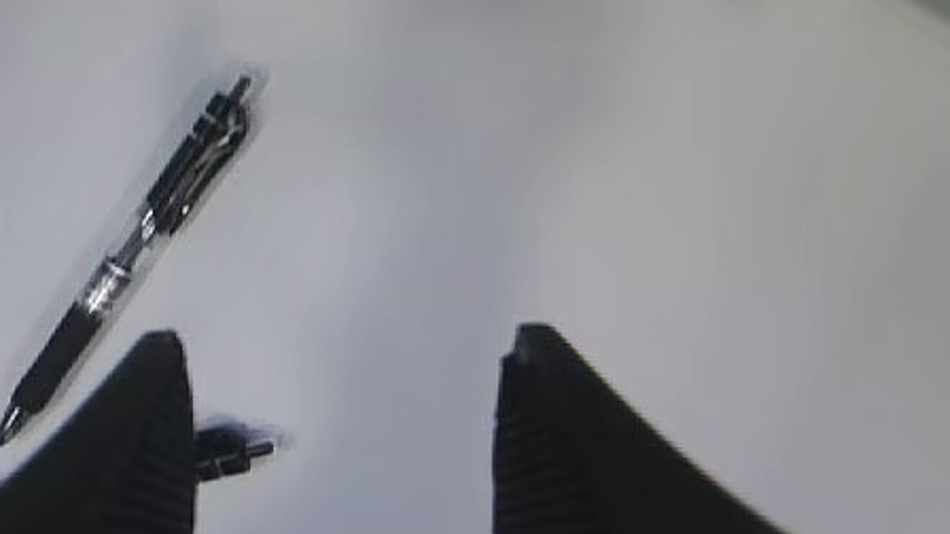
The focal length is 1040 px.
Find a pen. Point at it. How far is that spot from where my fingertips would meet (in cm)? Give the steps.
Where the fingertips would meet: at (337, 358), depth ≈ 12.1 cm
Pen: at (219, 132), depth ≈ 33.2 cm
Ahead = object depth − fingertip depth = 33.2 − 12.1 = 21.1 cm
Right of the fingertips ≈ -4.0 cm
Down from the fingertips ≈ -2.8 cm
Total distance = √(ahead² + right² + down²) = √(21.1² + (-4.0)² + (-2.8)²) = 21.7 cm
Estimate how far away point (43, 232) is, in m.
0.35
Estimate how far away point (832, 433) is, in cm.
31.3
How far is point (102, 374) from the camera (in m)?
0.35
